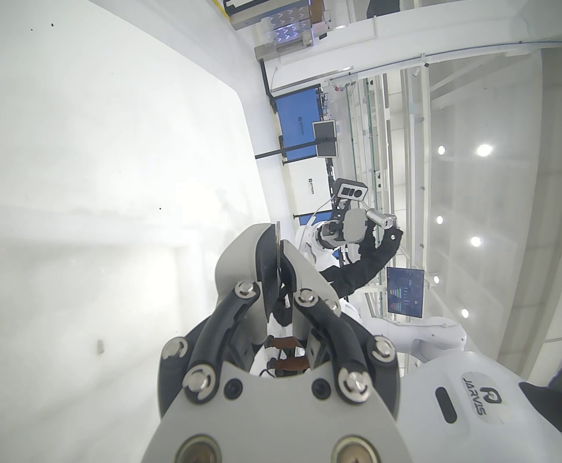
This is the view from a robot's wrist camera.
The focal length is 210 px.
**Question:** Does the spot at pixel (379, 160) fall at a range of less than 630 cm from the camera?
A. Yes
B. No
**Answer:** A

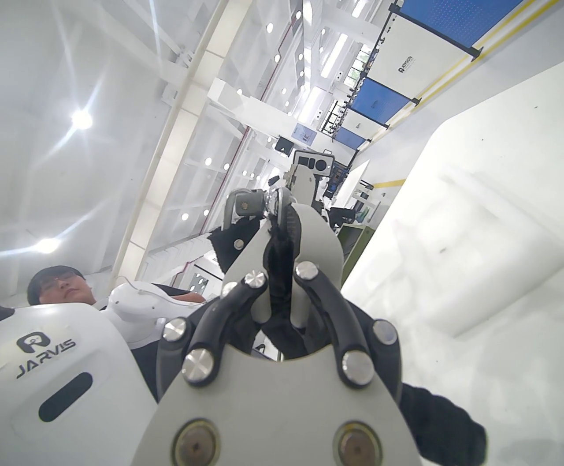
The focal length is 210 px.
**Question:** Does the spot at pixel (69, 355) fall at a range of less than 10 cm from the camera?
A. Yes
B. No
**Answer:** B

